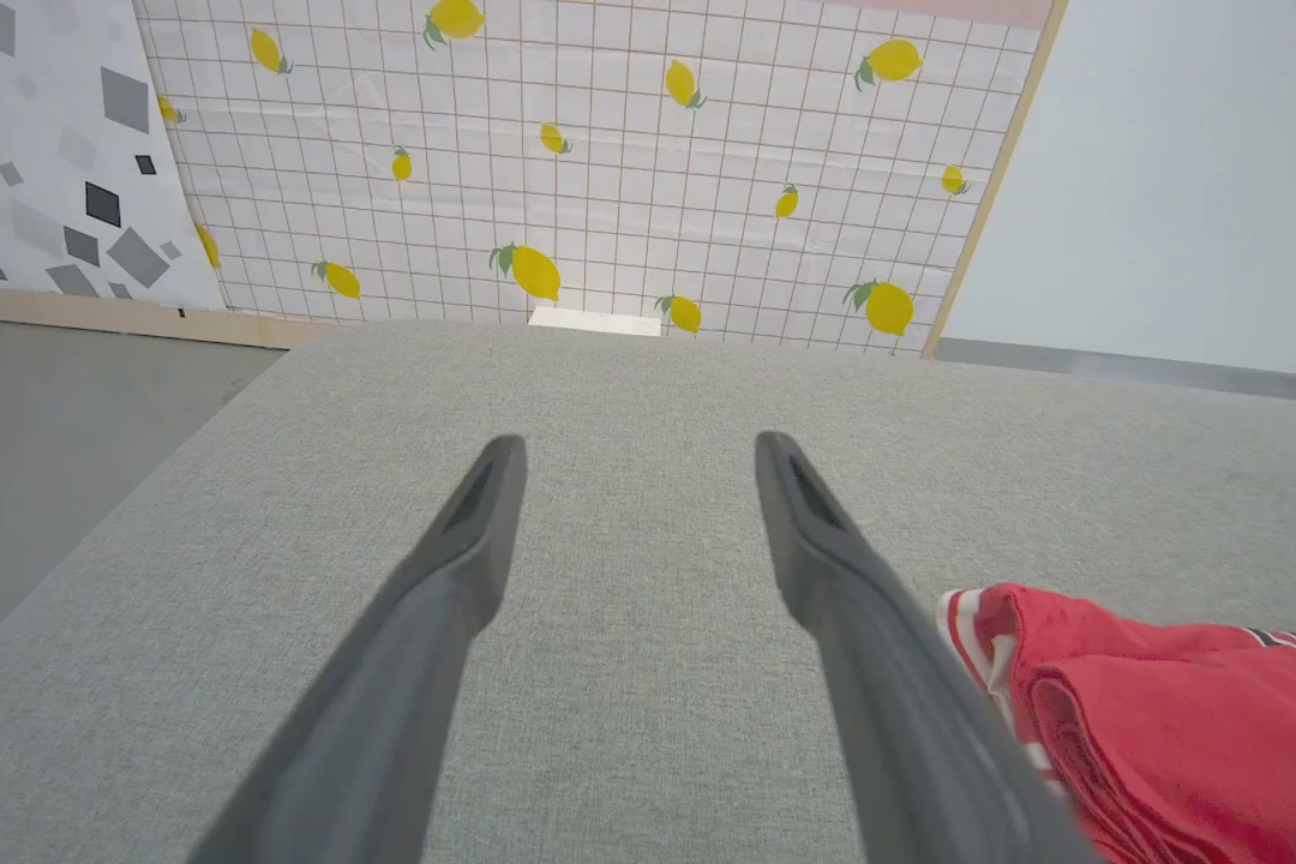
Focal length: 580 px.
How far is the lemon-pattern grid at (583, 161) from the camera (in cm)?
89.9
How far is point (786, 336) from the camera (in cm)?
100.7
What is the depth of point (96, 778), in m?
0.195
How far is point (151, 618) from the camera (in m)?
0.249
